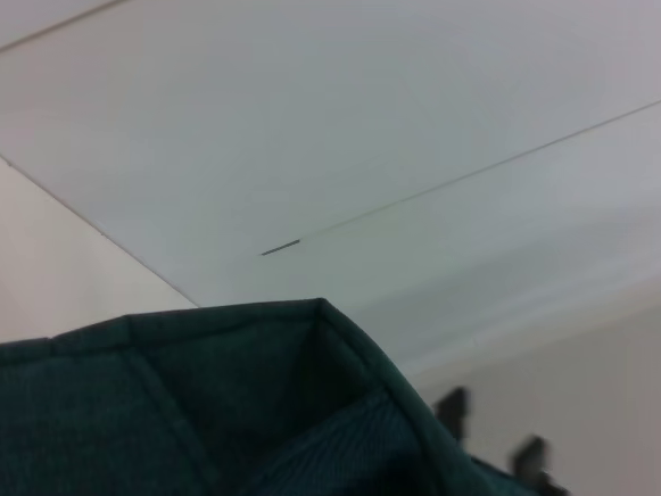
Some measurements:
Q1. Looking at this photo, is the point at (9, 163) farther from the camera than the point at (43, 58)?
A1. Yes

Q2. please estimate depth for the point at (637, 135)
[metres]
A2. 0.699 m

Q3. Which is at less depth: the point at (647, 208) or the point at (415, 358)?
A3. The point at (647, 208)

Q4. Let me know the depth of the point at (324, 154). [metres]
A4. 0.577 m

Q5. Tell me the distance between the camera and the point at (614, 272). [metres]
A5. 1.119 m

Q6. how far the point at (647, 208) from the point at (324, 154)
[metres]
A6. 0.517 m

